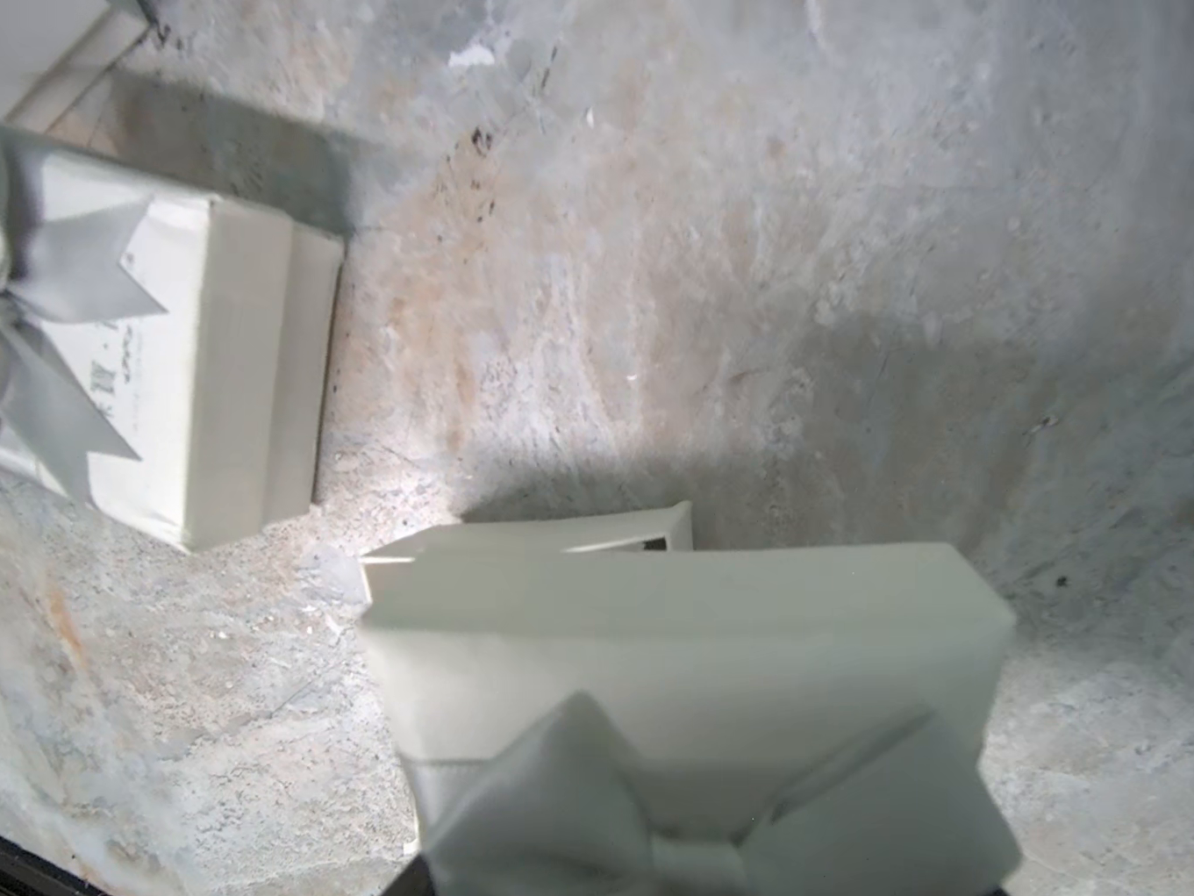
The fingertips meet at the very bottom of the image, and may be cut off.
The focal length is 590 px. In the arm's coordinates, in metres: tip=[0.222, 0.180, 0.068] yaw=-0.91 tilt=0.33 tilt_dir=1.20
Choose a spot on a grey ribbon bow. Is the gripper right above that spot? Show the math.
Grey ribbon bow: pixel (884, 839)
Going straight down, the gripper lands at: (684, 858)
Offset right in the image ≈ 0.025 m
Offset up in the image ≈ 0.025 m
Image right, in the arm's axes = (cos(yaw), sin(yaw)) = (cos(-0.91), sin(-0.91)) = (0.614, -0.790)
Image up, in the arm's axes = (-sin(yaw), cos(yaw)) = (0.790, 0.614)
Move = offset right × image right + offset up × image up = 0.025 × (0.614, -0.790) + 0.025 × (0.790, 0.614) = (0.035, -0.004) m
New position = tip + move = (0.222, 0.180) + (0.035, -0.004) = (0.257, 0.176) m
Distance to move = √(0.035² + (-0.004)²) = 0.035 m
Lined up (within 0.02 m)? 0.035 ≥ 0.02, so no
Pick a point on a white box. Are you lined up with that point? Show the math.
White box: pixel (205, 378)
Going straight down, the gripper lands at: (684, 858)
Offset right in the image ≈ -0.112 m
Offset up in the image ≈ 0.072 m
Image right, in the arm's axes = (cos(yaw), sin(yaw)) = (cos(-0.91), sin(-0.91)) = (0.614, -0.790)
Image up, in the arm's axes = (-sin(yaw), cos(yaw)) = (0.790, 0.614)
Move = offset right × image right + offset up × image up = -0.112 × (0.614, -0.790) + 0.072 × (0.790, 0.614) = (-0.012, 0.133) m
New position = tip + move = (0.222, 0.180) + (-0.012, 0.133) = (0.210, 0.313) m
Distance to move = √((-0.012)² + 0.133²) = 0.134 m
Lined up (within 0.02 m)? 0.134 ≥ 0.02, so no
